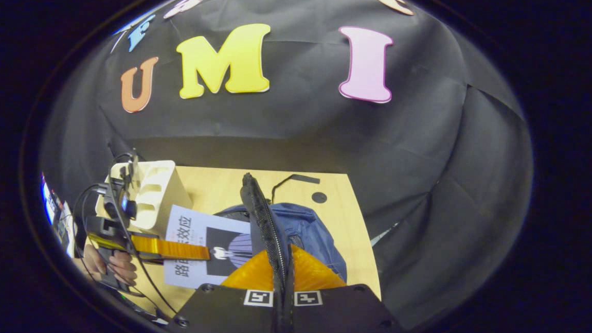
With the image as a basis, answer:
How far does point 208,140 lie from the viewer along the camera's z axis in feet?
1.988

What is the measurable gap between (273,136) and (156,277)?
65.7 centimetres

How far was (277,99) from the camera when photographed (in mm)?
505

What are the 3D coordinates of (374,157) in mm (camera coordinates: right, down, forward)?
(301, -46, 607)

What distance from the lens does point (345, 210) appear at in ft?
1.782

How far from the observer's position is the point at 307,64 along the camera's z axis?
0.425m

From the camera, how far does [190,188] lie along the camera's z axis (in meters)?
0.587

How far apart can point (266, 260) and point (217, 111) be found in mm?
597

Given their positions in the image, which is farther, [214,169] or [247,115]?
[214,169]

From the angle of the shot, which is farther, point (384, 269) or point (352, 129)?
point (384, 269)

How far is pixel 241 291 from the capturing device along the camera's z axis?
0.192ft

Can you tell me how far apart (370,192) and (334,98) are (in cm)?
47.3

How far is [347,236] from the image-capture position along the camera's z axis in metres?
0.451

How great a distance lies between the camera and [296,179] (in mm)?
670

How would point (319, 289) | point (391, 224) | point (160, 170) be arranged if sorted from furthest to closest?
point (391, 224) → point (160, 170) → point (319, 289)

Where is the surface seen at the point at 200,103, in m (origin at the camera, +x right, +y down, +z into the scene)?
(-0.343, -0.283, 0.523)

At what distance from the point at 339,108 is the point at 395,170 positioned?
36.1 centimetres

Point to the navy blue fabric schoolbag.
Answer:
(264, 217)
